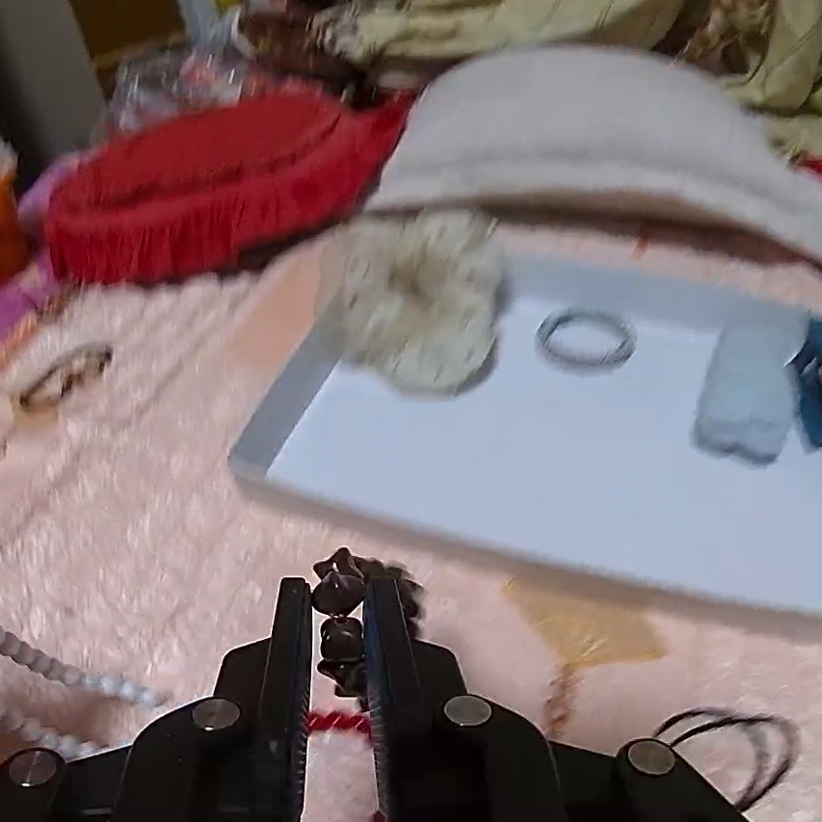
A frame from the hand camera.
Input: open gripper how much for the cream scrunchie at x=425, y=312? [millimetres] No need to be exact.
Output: 96 millimetres.
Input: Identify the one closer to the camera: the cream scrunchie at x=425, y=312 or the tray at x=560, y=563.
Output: The tray.
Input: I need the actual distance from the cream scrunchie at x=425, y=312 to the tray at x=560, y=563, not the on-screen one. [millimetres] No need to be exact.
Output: 171 millimetres.
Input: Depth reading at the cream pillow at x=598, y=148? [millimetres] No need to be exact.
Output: 365 millimetres.
